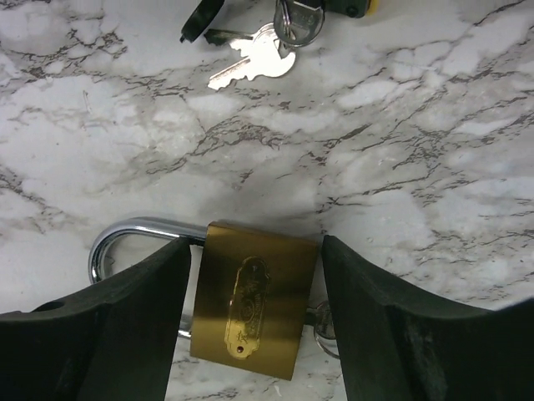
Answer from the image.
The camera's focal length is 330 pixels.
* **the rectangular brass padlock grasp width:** 50 mm.
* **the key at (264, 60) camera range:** 140 mm.
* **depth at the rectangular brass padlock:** 144 mm.
